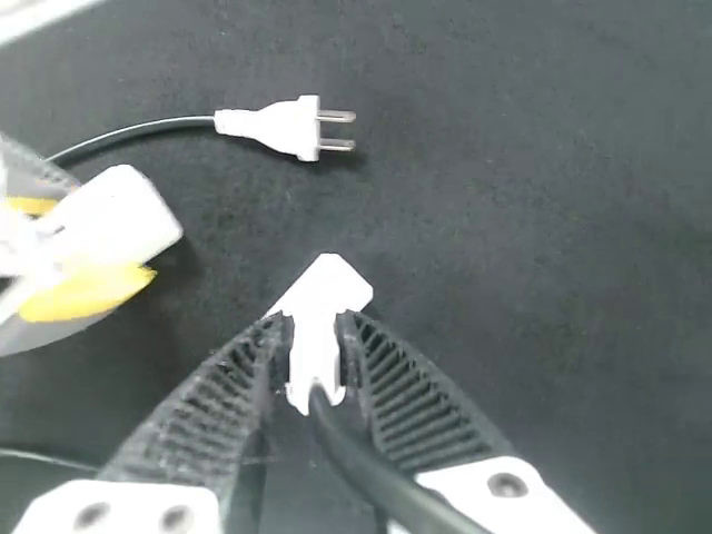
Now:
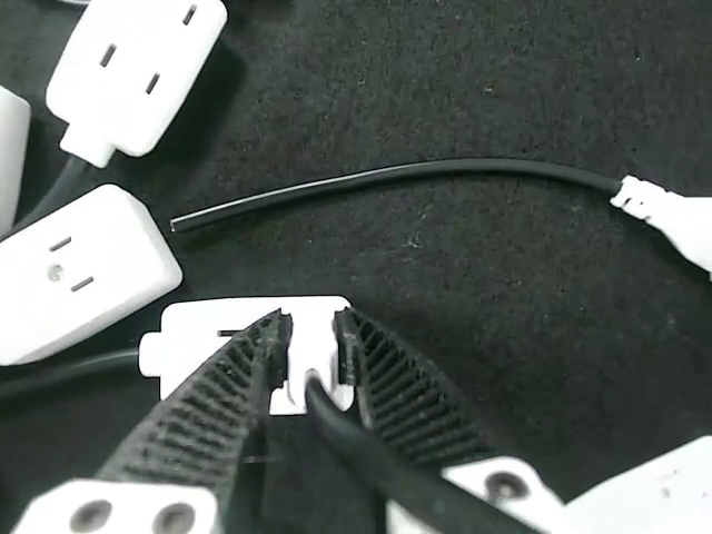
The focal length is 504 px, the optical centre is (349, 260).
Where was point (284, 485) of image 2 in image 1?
[37, 408]
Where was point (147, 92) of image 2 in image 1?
out of view
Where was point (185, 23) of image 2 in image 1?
out of view
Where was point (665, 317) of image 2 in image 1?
[282, 196]
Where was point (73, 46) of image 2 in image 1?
out of view
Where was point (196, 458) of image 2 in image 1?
on the gripper
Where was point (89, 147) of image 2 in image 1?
out of view
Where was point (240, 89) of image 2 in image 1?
out of view
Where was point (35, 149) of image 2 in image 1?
out of view
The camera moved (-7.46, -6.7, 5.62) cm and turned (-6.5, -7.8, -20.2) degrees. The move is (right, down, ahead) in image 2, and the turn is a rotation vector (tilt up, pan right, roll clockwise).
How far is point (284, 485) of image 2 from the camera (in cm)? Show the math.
In image 1: (37, 408)
Lens distortion: small
With the camera's turn undone = (37, 408) rotated by (6.5, 7.8, 20.2) degrees = (109, 246)
Shift in y = 246 − 485 = -239 px
Pixels from centre = 246 − 260 = -14 px
Depth = (focal length × move down − pixels from centre × move ahead) ÷ shift = (504 × (-6.7) − (-14) × 5.62) ÷ (-239) = (-3376.8 − (-78.68)) ÷ (-239) = -3298.12 ÷ (-239) = 13.8 cm
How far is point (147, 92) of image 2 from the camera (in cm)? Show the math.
In image 1: out of view, so can't triangulate
Depth ≈ 13.3 cm
